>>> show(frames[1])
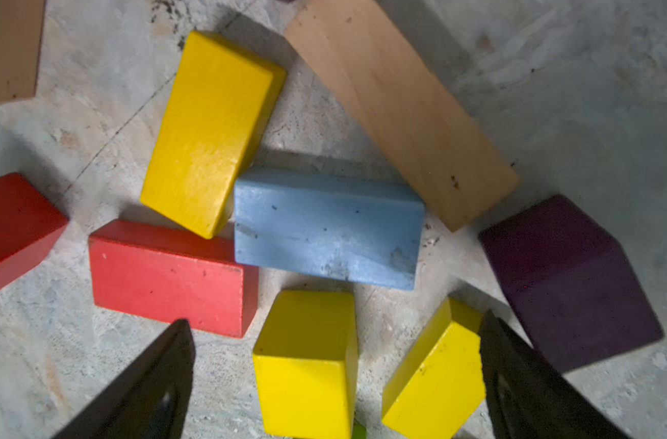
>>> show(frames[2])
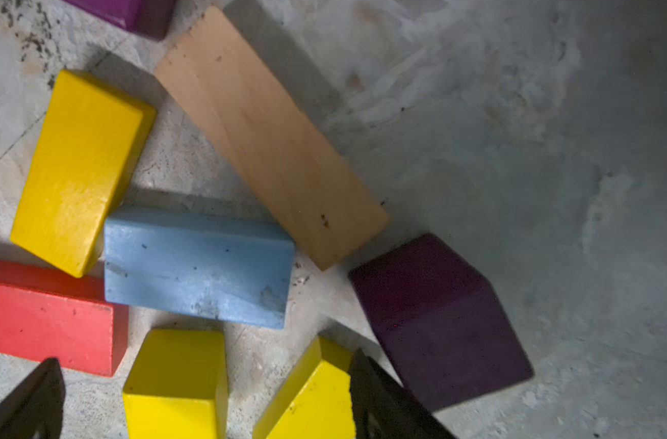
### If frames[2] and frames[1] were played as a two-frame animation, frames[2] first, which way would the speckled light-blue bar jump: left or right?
right

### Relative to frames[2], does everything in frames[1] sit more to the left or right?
right

